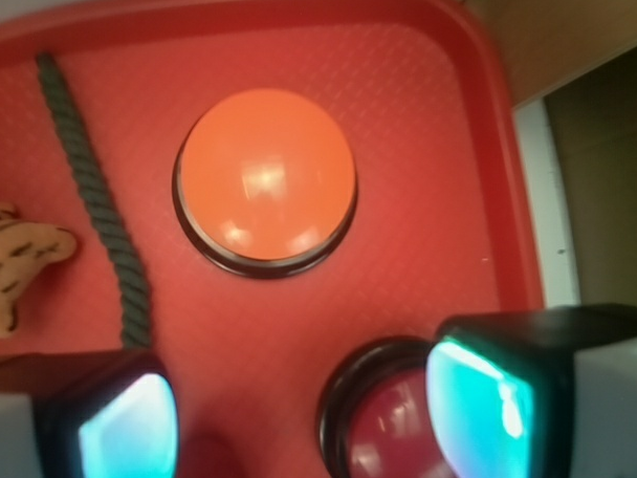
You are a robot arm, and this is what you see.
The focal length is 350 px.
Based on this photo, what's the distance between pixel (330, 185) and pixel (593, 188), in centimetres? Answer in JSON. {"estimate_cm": 16.1}
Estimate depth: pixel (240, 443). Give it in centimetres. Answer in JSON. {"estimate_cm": 16.2}
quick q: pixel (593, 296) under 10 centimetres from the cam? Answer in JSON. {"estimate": false}
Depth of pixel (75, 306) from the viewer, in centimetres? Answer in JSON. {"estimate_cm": 15.2}
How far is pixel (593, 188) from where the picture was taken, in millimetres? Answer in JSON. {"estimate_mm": 192}
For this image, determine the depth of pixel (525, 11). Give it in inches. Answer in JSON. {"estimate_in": 6.3}
